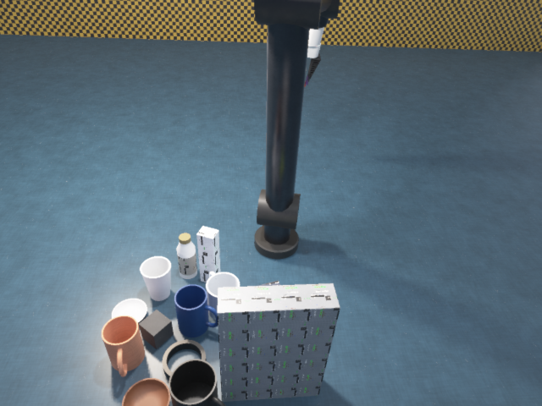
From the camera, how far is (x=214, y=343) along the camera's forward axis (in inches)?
35.67

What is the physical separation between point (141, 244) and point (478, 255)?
41.09 inches

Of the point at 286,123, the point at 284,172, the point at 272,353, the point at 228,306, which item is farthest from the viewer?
the point at 284,172

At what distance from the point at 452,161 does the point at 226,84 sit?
1.34m

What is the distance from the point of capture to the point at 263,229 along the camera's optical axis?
1.19 m

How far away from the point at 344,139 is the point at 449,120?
667mm

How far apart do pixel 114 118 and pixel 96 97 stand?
30.6cm

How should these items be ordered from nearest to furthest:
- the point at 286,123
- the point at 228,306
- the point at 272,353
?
the point at 228,306 < the point at 272,353 < the point at 286,123

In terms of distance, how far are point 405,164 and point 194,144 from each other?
0.91 meters

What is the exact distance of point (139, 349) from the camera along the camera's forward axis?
2.738ft

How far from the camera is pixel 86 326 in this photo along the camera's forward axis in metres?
0.93

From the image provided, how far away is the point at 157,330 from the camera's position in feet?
2.85

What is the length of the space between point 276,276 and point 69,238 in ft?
2.09

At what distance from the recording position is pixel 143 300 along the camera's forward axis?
39.20 inches

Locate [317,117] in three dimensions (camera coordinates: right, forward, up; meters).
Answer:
(0.237, 1.978, 0.438)

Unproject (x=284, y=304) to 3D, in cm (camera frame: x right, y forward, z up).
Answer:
(2.3, 64.6, -17.0)

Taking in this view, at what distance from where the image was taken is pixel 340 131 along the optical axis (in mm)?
1863

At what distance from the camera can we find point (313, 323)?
665 mm

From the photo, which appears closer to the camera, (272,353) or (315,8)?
(315,8)

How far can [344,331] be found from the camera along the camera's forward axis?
950 millimetres

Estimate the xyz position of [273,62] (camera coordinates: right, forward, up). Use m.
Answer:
(0.006, 0.745, 0.273)

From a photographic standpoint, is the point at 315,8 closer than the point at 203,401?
Yes

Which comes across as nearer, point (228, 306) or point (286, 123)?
point (228, 306)
